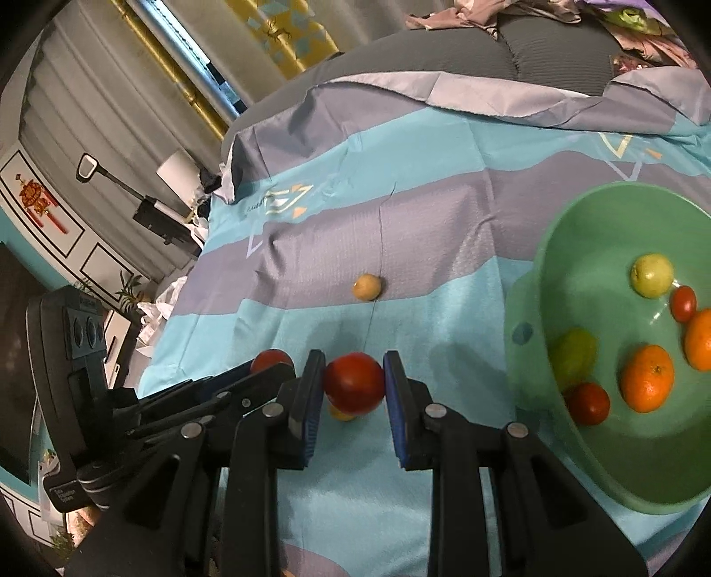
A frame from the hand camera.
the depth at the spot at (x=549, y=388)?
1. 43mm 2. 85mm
2

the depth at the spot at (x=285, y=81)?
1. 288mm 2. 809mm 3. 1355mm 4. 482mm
2

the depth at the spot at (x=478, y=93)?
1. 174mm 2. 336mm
2

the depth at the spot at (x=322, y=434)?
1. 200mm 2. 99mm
1

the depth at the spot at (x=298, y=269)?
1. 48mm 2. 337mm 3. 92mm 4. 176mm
2

